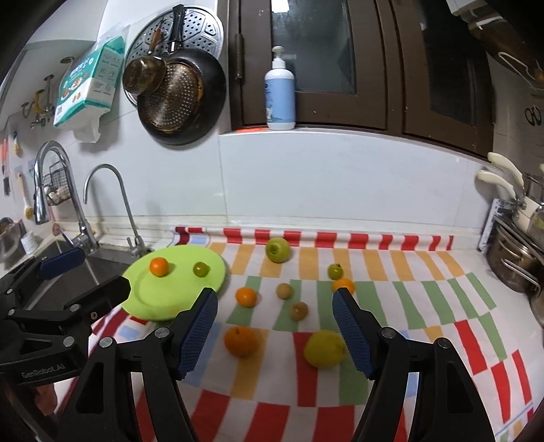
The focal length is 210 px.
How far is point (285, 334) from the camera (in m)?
0.267
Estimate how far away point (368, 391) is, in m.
0.176
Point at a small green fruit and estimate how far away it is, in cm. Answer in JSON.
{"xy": [201, 269], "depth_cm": 36.3}
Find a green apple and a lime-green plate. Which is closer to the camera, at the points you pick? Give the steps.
Green apple: pixel (278, 250), depth ≈ 39.5 cm
Lime-green plate: pixel (163, 296), depth ≈ 32.1 cm
Depths: 32.1 < 39.5
Answer: lime-green plate
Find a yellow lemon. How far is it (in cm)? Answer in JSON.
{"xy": [323, 349], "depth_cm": 20.3}
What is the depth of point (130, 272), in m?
0.350
